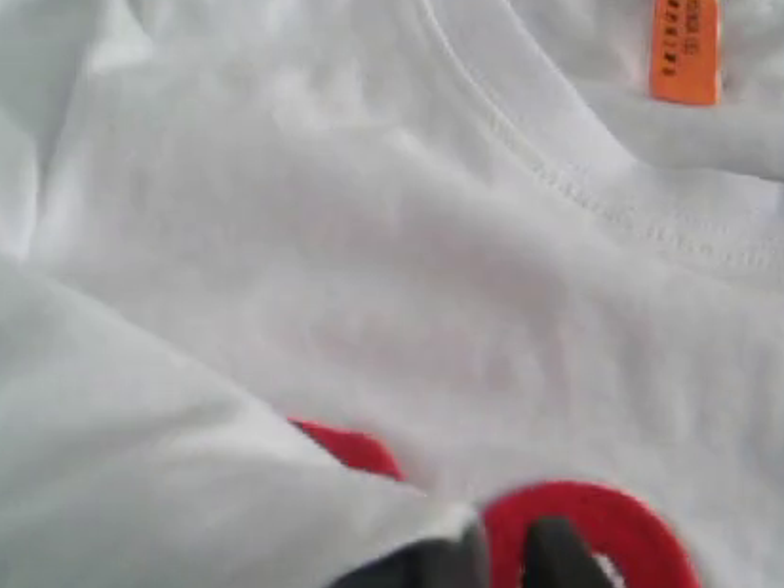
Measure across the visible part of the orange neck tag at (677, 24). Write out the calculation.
Physical size ≈ 1.6 cm
Edges: (651, 24), (720, 24)
Size in the image = 720 - 651 = 69 px
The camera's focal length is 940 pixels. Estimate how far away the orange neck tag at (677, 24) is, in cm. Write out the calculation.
Distance from the camera = focal length · physical size / size in the image = 940 · 1.6 / 69 = 21.8 cm
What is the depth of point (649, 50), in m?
0.21
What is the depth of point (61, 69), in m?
0.19
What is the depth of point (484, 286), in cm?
17.8
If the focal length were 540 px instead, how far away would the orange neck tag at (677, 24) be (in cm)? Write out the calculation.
Distance from the camera = focal length · physical size / size in the image = 540 · 1.6 / 69 = 12.5 cm
